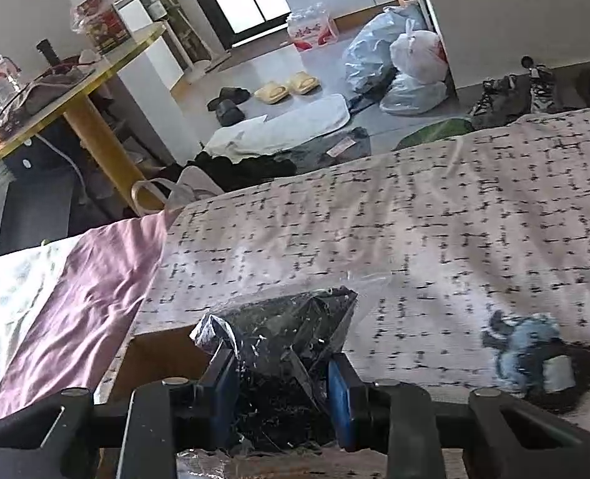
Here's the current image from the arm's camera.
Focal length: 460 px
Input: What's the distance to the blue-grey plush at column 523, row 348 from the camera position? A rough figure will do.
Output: 30 centimetres from the camera.
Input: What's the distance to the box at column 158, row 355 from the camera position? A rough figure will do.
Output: 40 centimetres from the camera.
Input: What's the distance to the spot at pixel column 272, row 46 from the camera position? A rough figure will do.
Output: 279 centimetres from the camera.
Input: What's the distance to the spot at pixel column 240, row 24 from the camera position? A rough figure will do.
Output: 304 centimetres from the camera.
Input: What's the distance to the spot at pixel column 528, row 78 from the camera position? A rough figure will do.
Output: 124 centimetres from the camera.
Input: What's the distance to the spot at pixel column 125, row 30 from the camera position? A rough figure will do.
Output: 101 centimetres from the camera.
